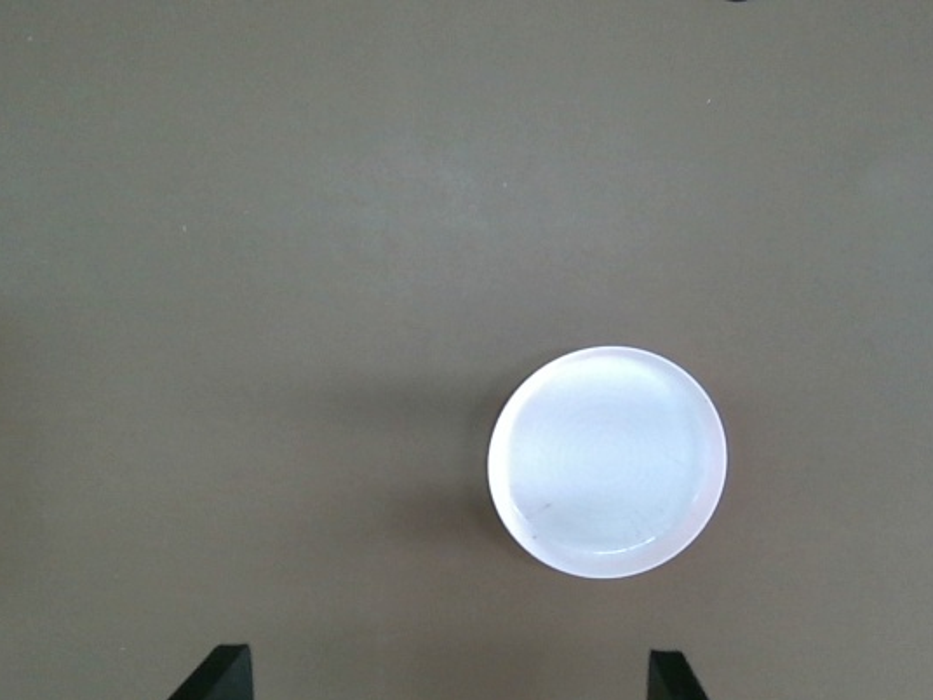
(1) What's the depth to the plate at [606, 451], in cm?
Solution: 53.6cm
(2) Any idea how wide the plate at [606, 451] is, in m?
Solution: 0.185m
